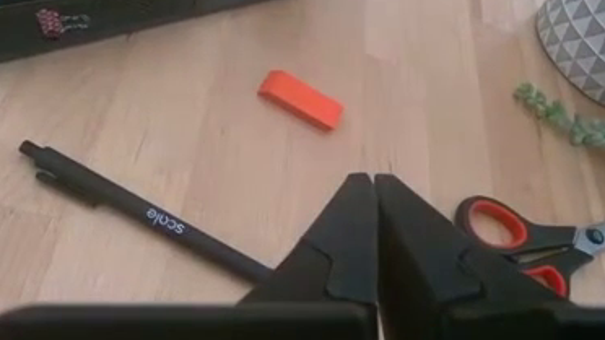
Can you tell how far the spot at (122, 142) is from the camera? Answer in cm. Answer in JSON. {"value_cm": 26}
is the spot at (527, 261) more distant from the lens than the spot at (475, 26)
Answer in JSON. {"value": false}
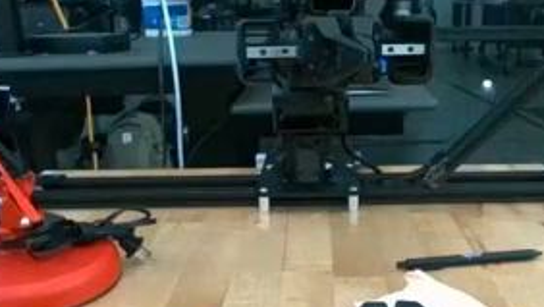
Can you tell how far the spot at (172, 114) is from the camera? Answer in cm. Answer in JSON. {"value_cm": 111}
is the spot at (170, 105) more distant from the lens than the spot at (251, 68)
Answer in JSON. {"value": true}
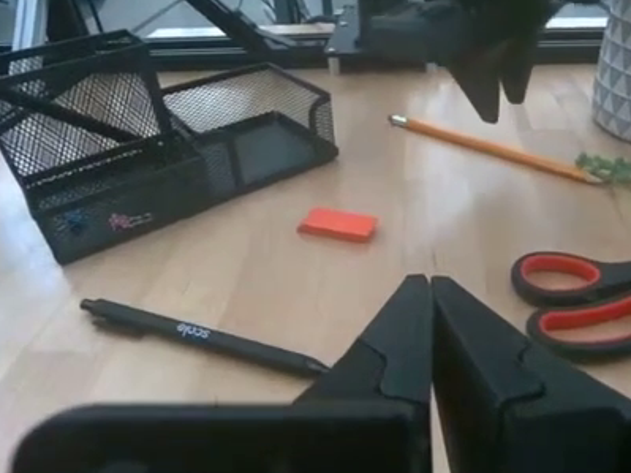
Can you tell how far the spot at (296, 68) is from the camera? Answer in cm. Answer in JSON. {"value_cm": 59}
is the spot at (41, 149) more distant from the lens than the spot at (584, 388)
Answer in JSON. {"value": true}
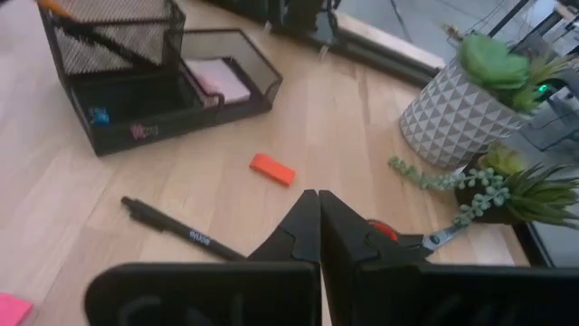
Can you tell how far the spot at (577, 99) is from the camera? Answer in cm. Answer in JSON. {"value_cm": 306}
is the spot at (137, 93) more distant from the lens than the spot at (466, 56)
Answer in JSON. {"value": false}
